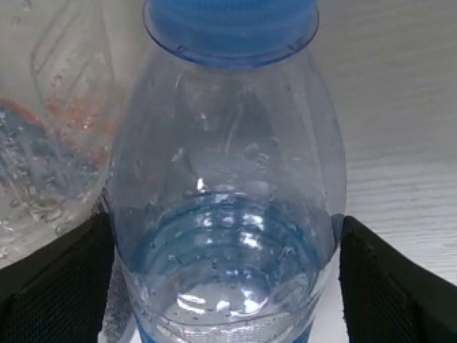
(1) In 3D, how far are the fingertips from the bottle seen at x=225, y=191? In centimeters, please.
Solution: The gap between the jaw tips and the bottle seen at x=225, y=191 is about 1.9 centimeters.
